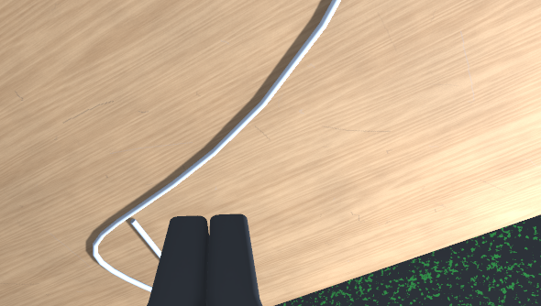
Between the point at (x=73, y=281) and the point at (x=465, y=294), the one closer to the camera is the point at (x=73, y=281).
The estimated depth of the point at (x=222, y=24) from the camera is 22.1cm.
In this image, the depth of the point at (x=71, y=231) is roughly 31.3cm.
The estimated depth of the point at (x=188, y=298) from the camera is 8.5cm.
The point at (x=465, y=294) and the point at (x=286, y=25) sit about 61.6cm from each other.
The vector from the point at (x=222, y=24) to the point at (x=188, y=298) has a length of 17.0cm.
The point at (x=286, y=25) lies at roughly 22.4cm from the camera.
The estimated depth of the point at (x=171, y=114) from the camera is 25.4cm.
